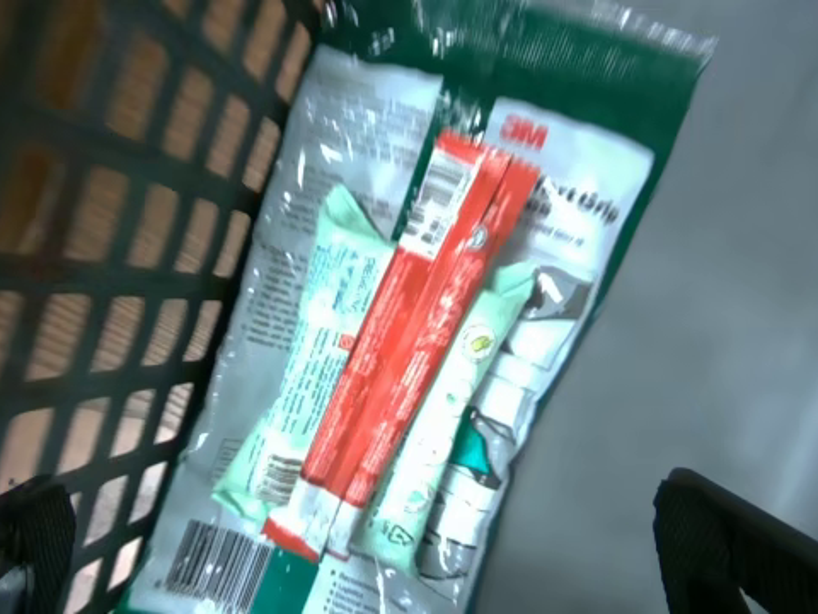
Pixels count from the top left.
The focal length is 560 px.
Toward which side of the frame must the pale green packet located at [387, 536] be moved to get to the printed barcode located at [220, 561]? Say left or right. Answer in JSON.
Answer:
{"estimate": "left"}
Moving the gripper 6 cm ahead, are its fingertips carried past the pale green packet? Answer in JSON.
Answer:
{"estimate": false}
